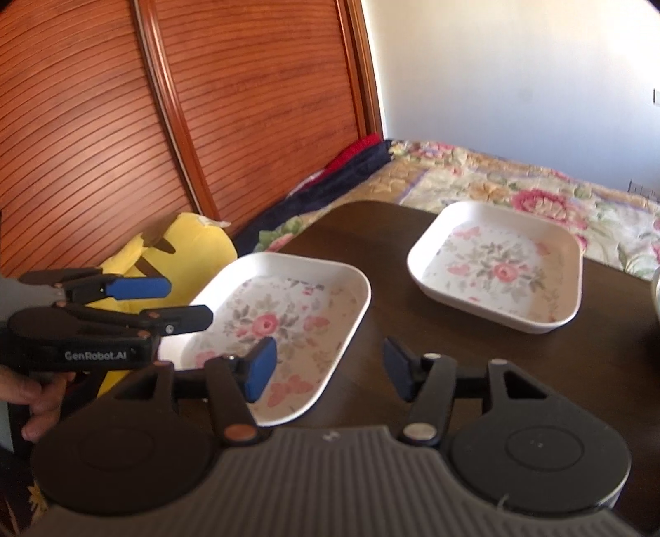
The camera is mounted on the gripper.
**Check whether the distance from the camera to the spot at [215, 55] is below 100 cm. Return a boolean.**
True

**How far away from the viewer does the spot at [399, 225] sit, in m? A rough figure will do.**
~0.32 m.

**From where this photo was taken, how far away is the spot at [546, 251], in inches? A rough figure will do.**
~10 in.

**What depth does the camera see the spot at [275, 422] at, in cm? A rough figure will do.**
~16 cm.

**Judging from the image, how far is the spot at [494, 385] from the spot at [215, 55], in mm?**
~814 mm.

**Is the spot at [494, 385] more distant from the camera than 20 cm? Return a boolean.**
False

